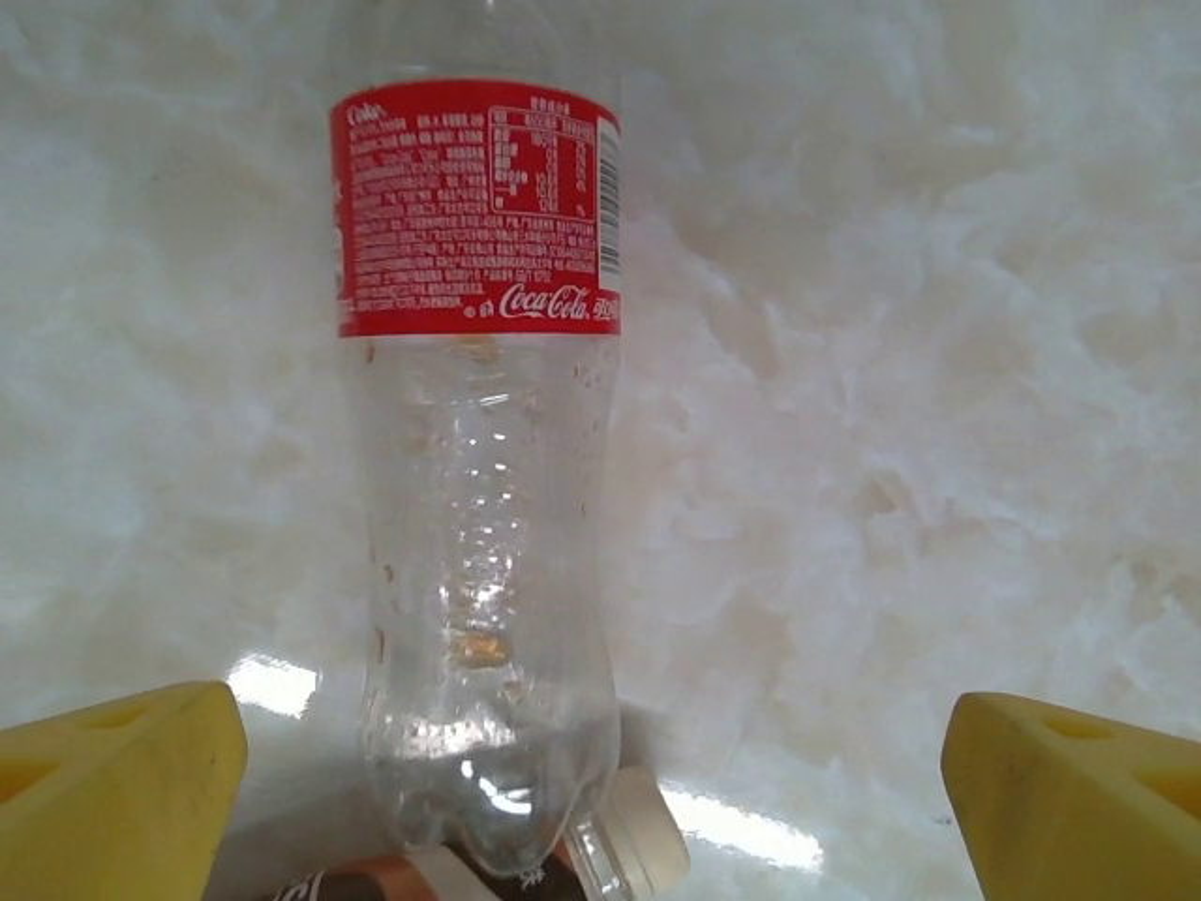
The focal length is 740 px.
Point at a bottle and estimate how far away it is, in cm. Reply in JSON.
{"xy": [473, 122], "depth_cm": 13.3}
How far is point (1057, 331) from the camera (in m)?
0.221
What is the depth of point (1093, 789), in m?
0.068
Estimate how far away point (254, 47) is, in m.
0.183
